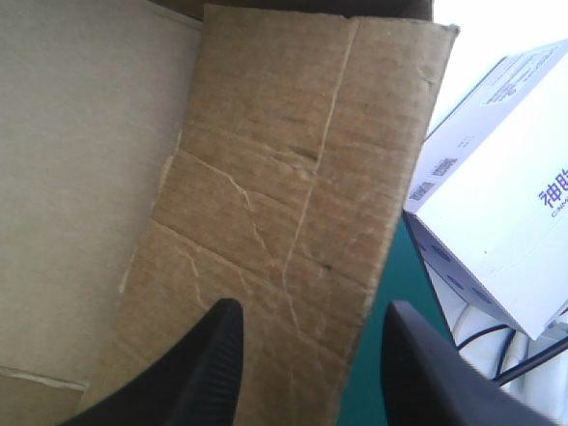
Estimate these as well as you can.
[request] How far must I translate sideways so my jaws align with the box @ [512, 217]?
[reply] Right: 10.9 cm.
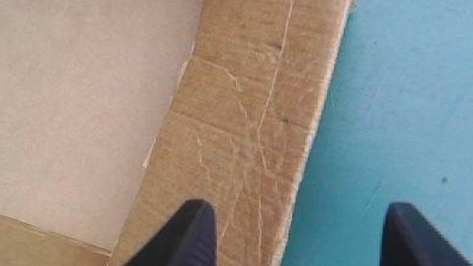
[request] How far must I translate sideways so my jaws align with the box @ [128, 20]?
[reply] Left: 9.5 cm.
